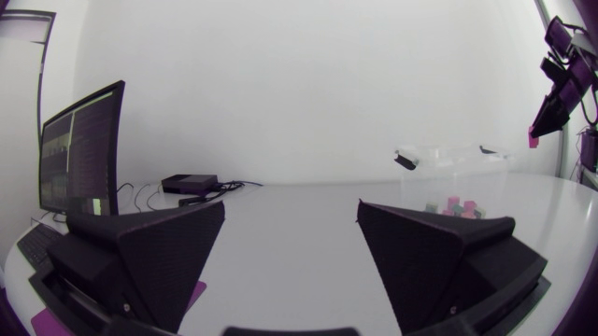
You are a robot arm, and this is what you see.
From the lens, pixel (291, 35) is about 730 mm away.
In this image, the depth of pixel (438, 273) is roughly 44 mm.
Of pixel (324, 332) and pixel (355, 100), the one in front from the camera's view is pixel (324, 332).
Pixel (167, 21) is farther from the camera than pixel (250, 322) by 608 mm.
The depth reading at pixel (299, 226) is 496 mm.
